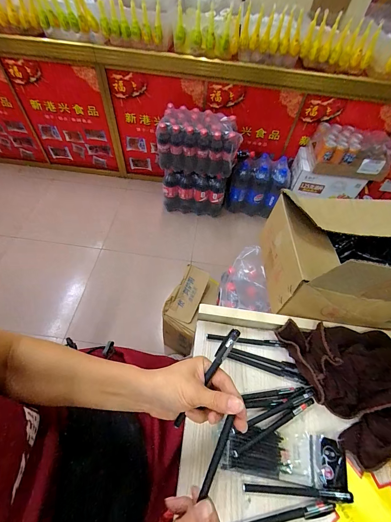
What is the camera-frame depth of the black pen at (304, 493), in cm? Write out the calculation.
Edge pixels: (243, 486), (353, 498)
Real size parallel to the image plane ≈ 14.7 cm
Size in pixels = sqrt((353 - 243)^2 + (498 - 486)^2) = 111 px
Focal length ≈ 250 px
Distance = focal length * real size / size in pixels = 250 * 14.7 / 111 = 33.1 cm
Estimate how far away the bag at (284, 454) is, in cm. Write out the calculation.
Edge pixels: (226, 447), (346, 465)
Real size parallel to the image plane ≈ 17.1 cm
Size in pixels = sqrt((346 - 226)^2 + (465 - 447)^2) = 121 px
Distance = focal length * real size / size in pixels = 250 * 17.1 / 121 = 35.3 cm
